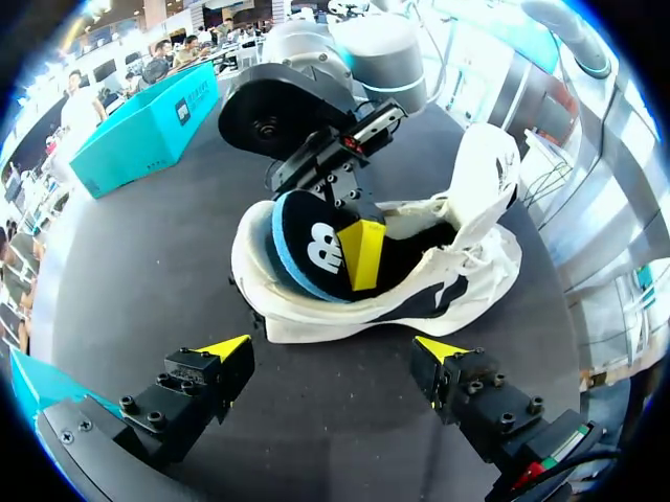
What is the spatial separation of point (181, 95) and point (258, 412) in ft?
1.780

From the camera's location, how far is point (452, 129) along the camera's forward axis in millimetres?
408

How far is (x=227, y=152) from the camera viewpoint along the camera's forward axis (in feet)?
1.065

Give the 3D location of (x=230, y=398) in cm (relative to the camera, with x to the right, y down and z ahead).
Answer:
(-4.3, 6.0, 7.1)

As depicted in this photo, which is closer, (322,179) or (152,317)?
(322,179)

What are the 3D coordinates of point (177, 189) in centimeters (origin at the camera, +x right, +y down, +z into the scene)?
(-25.1, -10.7, 28.1)

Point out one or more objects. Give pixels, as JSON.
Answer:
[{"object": "shoe", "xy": [461, 263]}]

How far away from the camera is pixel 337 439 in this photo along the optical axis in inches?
5.68

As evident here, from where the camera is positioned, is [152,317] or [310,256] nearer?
[310,256]

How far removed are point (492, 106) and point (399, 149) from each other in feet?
5.887

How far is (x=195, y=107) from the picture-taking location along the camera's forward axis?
347mm

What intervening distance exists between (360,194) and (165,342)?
0.239 m

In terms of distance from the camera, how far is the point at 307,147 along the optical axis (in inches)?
5.88

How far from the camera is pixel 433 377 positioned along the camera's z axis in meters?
0.072

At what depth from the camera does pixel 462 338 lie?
19.0 centimetres

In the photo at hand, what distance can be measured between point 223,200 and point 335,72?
21.2 centimetres

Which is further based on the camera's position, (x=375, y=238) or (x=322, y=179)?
(x=322, y=179)

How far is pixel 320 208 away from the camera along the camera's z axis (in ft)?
0.429
